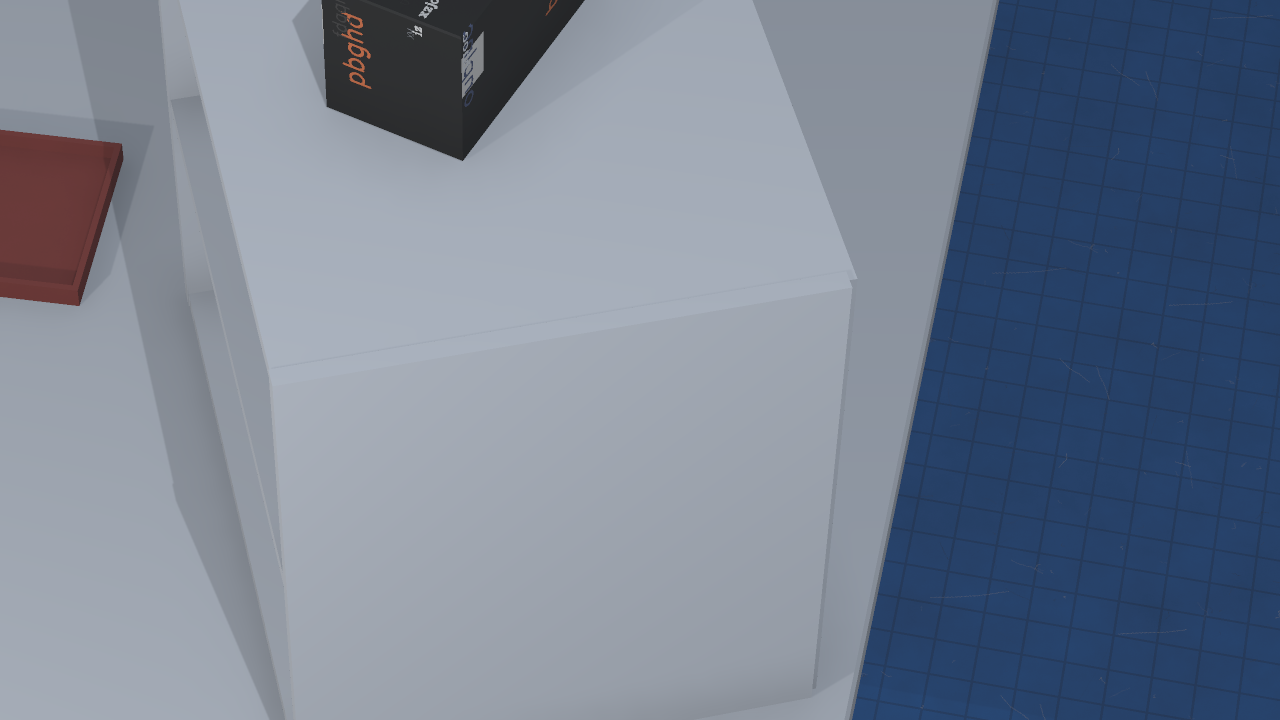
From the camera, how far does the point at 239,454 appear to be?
1.890m

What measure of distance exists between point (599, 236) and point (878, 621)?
109.6 centimetres

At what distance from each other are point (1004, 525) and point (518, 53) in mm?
1145

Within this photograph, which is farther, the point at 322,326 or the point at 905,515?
the point at 905,515

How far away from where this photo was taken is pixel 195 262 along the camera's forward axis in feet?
6.364

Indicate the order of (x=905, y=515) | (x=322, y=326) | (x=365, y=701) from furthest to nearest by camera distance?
1. (x=905, y=515)
2. (x=365, y=701)
3. (x=322, y=326)

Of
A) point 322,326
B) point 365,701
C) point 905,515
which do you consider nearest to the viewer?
point 322,326

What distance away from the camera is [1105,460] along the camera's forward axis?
2.770 meters

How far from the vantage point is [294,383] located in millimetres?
1561

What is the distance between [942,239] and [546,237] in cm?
43.5

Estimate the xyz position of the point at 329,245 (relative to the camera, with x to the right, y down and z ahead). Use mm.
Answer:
(-127, -47, 1609)

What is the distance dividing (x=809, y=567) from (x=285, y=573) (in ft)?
0.787

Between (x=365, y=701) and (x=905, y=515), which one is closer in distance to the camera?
(x=365, y=701)

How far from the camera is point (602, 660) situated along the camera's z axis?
1.754 metres

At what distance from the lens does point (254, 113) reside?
1656 millimetres

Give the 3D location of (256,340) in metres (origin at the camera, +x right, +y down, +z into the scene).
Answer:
(-0.171, -0.009, 1.756)

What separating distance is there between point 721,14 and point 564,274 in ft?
0.543

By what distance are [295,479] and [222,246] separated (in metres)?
0.217

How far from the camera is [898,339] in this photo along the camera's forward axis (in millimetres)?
1960

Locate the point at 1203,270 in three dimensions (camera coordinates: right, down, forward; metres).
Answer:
(0.413, -0.066, 2.889)

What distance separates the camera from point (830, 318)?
1612mm

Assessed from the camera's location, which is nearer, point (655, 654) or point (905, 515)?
point (655, 654)

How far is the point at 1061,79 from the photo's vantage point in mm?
3013
